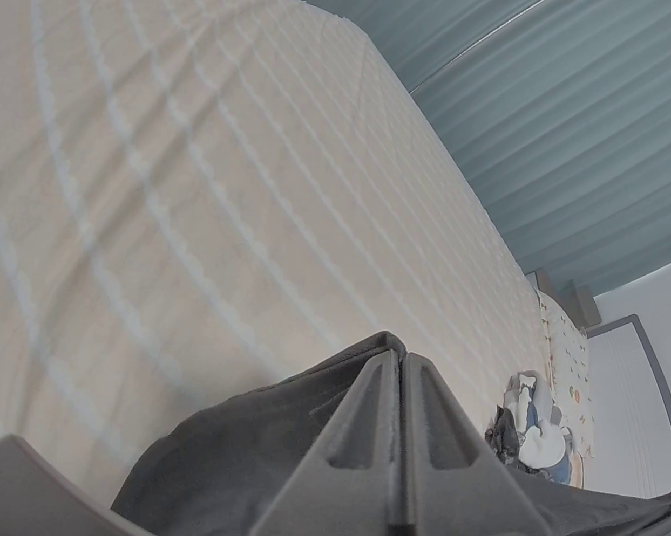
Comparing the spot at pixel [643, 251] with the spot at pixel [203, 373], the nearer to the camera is the spot at pixel [203, 373].
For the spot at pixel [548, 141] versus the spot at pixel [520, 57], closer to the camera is the spot at pixel [520, 57].
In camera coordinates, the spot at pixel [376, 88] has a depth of 77.7 cm.
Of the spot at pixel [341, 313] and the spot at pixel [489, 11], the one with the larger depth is the spot at pixel [489, 11].
